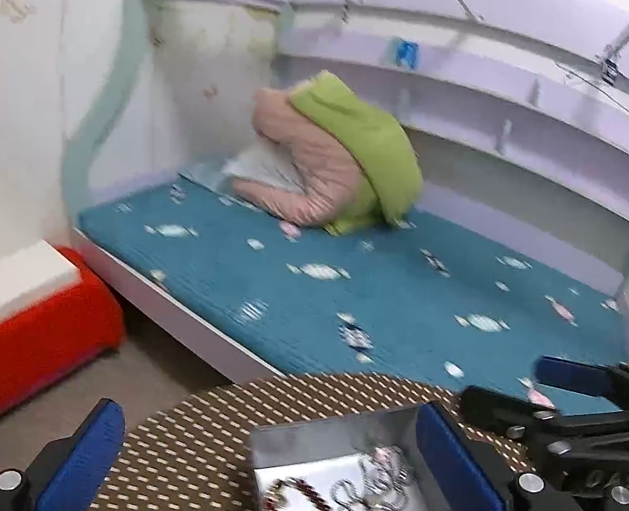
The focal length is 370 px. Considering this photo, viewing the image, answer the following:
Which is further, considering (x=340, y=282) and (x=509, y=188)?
(x=509, y=188)

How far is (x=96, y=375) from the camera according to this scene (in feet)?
3.550

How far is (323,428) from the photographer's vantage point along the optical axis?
24.6 cm

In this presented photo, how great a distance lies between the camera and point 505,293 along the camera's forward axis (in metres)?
1.154

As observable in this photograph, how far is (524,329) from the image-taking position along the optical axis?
987 millimetres

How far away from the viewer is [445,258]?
1305 mm

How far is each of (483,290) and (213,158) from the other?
51.89 inches

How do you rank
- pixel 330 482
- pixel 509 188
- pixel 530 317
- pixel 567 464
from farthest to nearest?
pixel 509 188 > pixel 530 317 > pixel 330 482 > pixel 567 464

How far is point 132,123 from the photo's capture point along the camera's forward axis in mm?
1279

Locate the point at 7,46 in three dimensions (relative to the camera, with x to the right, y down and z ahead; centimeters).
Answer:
(-91.5, -70.9, 72.8)

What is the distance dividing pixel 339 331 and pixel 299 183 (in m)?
0.646

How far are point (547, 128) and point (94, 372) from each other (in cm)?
195.5

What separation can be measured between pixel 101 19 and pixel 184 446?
1.387 m

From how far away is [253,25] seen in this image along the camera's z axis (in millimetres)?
1573

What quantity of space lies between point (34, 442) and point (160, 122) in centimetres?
129.8

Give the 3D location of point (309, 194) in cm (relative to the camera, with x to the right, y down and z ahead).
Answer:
(-1.7, -21.6, 130.0)

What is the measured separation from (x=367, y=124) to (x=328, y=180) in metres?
0.276

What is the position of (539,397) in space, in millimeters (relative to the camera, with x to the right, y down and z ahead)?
(563, 321, 744)

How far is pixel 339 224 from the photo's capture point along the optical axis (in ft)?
4.389

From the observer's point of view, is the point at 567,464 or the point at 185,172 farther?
the point at 185,172

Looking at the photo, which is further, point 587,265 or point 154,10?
point 587,265

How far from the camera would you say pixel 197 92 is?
4.887 feet

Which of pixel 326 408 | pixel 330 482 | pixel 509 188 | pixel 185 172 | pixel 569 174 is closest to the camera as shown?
pixel 330 482
